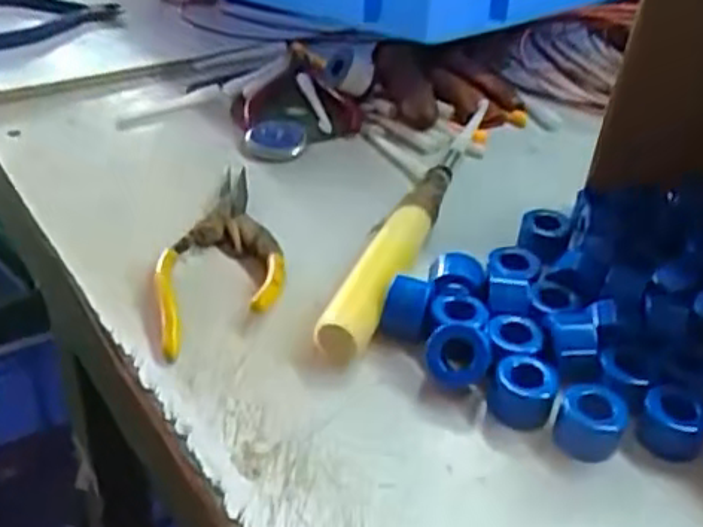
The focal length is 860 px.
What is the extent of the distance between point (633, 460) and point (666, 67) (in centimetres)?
24.4

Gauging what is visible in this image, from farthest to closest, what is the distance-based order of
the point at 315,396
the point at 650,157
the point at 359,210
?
the point at 359,210
the point at 650,157
the point at 315,396

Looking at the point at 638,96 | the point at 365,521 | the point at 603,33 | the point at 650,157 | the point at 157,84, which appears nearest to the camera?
the point at 365,521

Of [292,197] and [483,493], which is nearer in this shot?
[483,493]

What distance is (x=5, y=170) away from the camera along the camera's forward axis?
52.6 centimetres

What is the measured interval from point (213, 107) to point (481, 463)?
14.80 inches

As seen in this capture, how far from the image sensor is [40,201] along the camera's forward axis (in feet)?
1.638

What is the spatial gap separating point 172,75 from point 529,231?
14.01 inches

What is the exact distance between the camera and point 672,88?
511 mm

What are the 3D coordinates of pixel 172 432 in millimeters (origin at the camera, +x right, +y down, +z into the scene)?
(-74, 70, 354)

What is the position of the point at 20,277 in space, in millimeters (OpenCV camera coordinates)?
(-672, 29, 1730)

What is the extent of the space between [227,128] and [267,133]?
1.34 inches

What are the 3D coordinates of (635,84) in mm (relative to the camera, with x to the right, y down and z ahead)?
(161, -102, 487)

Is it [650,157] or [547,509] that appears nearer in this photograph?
[547,509]

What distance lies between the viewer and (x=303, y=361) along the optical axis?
1.285 feet

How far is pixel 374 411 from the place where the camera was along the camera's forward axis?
14.32 inches

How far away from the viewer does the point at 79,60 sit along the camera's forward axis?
2.356 ft

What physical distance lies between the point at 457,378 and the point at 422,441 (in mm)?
36

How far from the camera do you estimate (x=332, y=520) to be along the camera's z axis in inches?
12.57

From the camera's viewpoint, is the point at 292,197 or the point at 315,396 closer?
the point at 315,396

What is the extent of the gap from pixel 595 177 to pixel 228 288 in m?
0.240

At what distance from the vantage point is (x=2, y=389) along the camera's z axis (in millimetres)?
1064

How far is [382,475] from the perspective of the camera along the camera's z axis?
13.23 inches
